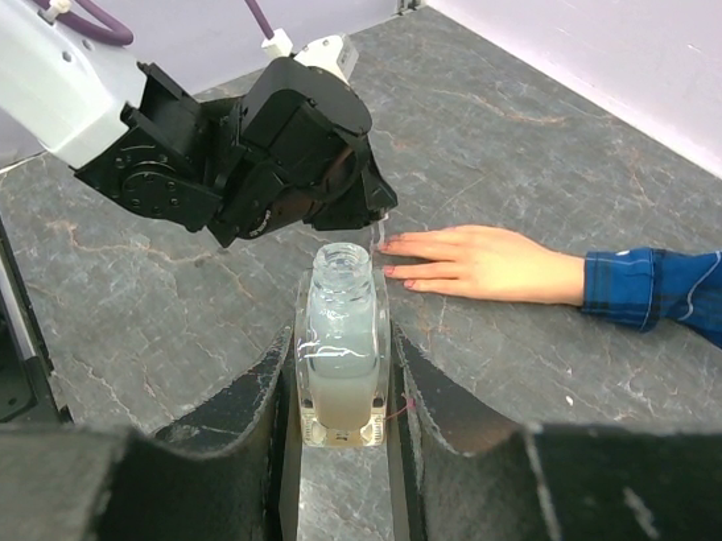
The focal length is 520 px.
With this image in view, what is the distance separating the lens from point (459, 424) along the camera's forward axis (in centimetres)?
8.5

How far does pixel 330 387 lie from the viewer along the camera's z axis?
0.118m

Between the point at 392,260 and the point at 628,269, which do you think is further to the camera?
the point at 392,260

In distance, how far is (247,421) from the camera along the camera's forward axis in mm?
85

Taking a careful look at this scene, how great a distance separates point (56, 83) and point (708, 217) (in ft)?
2.007

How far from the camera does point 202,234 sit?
0.551 meters

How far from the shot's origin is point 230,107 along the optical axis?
33.9 cm

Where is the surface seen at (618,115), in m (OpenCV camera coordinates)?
(0.334, -0.201, 0.667)

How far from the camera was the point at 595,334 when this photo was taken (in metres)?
0.472

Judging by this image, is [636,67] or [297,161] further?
[636,67]

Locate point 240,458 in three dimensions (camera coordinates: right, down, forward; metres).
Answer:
(-0.015, 0.024, 0.066)

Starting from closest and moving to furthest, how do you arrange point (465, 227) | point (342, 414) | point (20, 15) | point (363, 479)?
point (342, 414), point (20, 15), point (363, 479), point (465, 227)

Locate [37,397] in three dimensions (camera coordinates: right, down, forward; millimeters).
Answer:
(-277, 109, 436)

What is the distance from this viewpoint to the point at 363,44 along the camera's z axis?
779mm

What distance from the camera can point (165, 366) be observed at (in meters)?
0.457

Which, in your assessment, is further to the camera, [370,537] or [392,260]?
[392,260]

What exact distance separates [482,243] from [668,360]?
19.1 centimetres

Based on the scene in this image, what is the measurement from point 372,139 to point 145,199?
381 mm

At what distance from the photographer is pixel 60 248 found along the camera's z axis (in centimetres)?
54.1

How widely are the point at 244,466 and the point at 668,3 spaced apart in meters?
0.709

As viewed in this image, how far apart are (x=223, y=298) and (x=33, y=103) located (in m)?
0.266

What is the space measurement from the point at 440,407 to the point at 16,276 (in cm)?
56.4

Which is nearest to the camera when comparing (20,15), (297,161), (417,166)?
(20,15)
